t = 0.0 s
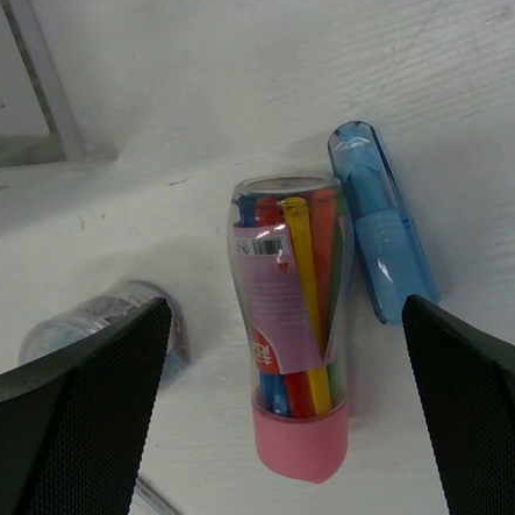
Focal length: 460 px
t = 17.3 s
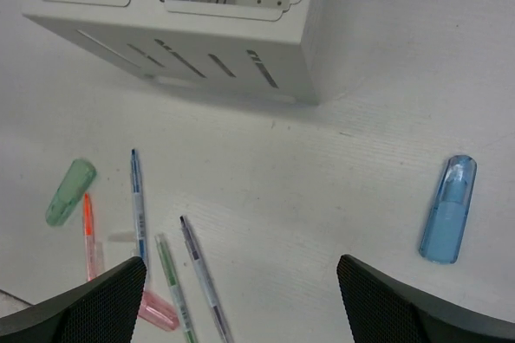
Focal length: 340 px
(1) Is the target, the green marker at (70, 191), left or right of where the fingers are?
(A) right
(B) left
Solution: B
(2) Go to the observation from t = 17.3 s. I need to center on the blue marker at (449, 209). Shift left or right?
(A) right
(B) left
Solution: A
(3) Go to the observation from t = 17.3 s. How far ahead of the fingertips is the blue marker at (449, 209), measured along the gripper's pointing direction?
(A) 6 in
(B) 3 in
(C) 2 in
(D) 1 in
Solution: B
